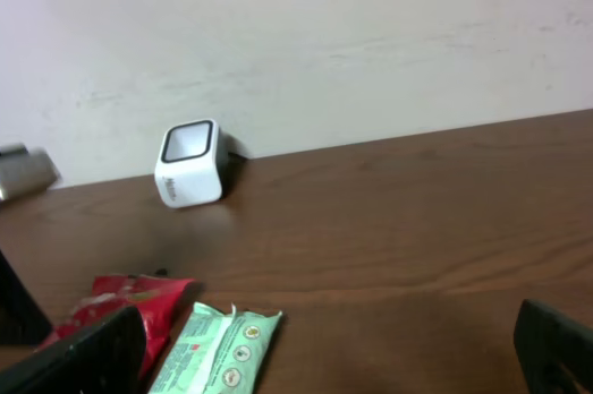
Taken left-right from the claw, the red snack packet at column 147, row 292 is located 16.9 centimeters to the left.
Looking down the gripper's axis, the fingertips are behind the red snack packet at column 147, row 292 by 20.7 centimeters.
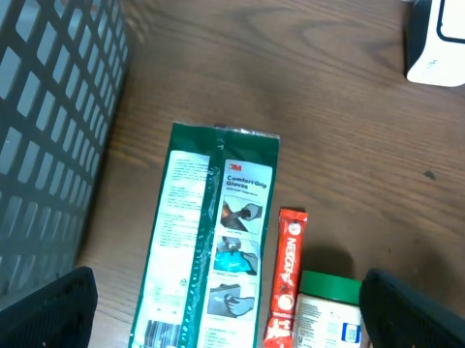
Taken left-right from the claw, the green glove pack at column 199, row 301 is located 2.9 centimeters to the left.
Looking down the gripper's axis, the fingertips are behind the green glove pack at column 199, row 301 by 17.6 centimeters.
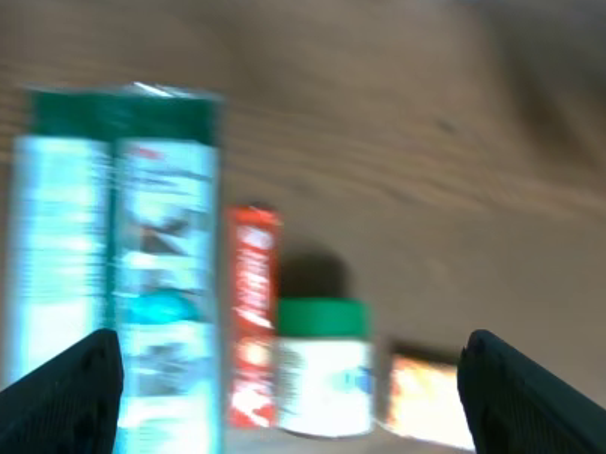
Taken left-right from the claw, the red coffee stick at column 251, row 218 is located 2.7 centimeters to the left.
Looking down the gripper's axis, the fingertips are behind the red coffee stick at column 251, row 218 by 25.4 centimeters.
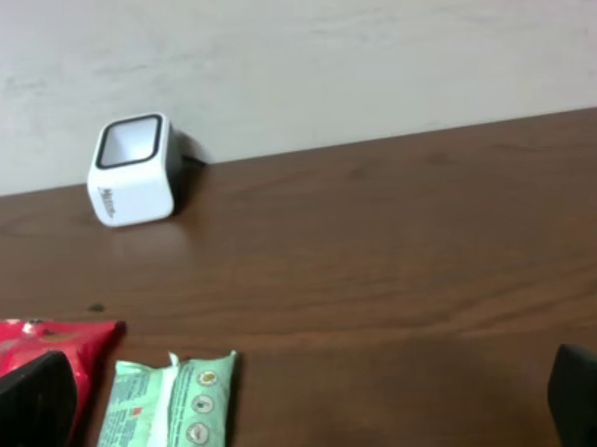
Taken left-right from the claw, the red packet at column 10, row 340 is located 21.9 centimeters to the left.
Looking down the gripper's axis, the fingertips are behind the red packet at column 10, row 340 by 20.5 centimeters.
